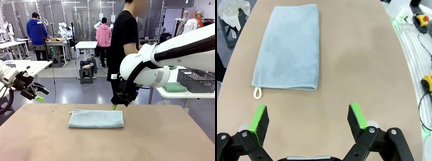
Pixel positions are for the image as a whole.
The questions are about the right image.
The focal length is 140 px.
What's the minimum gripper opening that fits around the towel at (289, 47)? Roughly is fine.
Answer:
7in.
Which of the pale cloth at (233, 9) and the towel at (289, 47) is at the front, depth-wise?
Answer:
The towel.
